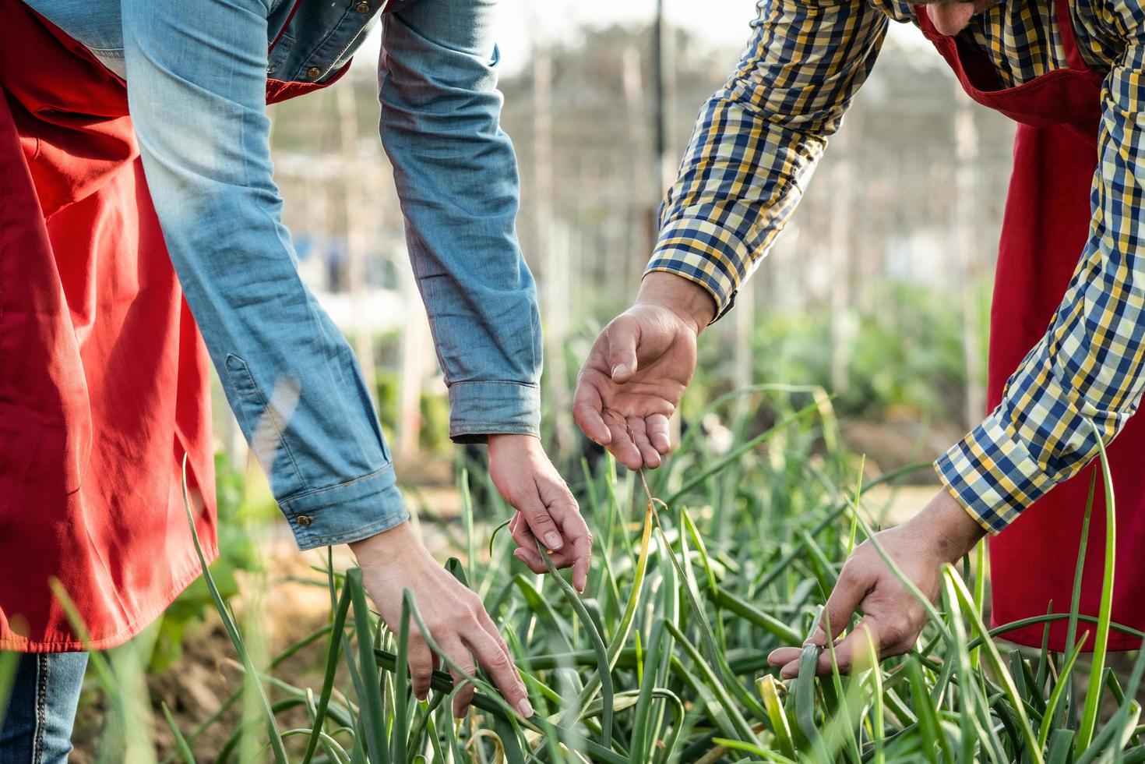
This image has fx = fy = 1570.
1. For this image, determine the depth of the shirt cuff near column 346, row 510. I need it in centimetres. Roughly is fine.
144 centimetres.
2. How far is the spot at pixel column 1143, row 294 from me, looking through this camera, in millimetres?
1513 millimetres.
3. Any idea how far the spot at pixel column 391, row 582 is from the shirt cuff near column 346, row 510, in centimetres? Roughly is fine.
8 centimetres.
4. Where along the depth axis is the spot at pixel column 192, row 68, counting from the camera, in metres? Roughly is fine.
1.41 metres.
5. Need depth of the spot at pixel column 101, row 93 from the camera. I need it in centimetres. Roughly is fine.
162 centimetres.
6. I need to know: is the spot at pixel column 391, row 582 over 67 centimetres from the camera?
Yes.
